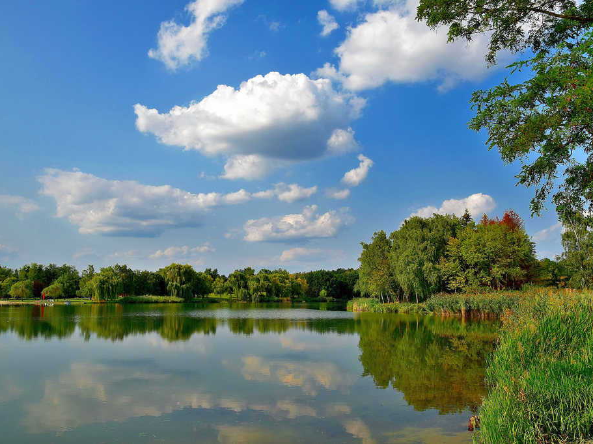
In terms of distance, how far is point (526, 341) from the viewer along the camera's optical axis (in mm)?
9687

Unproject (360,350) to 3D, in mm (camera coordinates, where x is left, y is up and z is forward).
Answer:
(-3053, -6116, 19405)

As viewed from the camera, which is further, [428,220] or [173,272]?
[173,272]

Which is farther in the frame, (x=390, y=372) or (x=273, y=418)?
(x=390, y=372)

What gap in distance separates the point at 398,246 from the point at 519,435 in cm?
4675

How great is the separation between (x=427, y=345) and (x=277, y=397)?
11.0m

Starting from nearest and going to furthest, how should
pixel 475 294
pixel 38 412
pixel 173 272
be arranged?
pixel 38 412 < pixel 475 294 < pixel 173 272

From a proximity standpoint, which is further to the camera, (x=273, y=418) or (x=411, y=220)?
(x=411, y=220)

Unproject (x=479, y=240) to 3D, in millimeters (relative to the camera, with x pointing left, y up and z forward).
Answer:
(-18719, -1933, 41185)

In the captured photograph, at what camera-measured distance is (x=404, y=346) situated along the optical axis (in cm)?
1947

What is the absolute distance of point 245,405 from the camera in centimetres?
1012

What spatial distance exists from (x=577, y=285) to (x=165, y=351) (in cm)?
4306

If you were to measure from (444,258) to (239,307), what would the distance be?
33.7 metres

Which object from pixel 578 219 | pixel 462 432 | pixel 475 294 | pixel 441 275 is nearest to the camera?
pixel 462 432

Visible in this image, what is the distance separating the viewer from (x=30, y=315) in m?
42.0

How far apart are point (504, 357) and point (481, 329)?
1795 centimetres

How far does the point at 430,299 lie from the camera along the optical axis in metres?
40.5

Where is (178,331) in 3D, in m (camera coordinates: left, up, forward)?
(7.55, -7.08, 26.58)

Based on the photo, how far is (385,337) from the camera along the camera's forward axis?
23460mm

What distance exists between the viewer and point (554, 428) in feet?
21.5

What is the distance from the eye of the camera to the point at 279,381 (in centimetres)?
1281

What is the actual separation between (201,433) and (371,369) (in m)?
8.12

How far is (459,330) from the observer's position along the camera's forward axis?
2562 centimetres
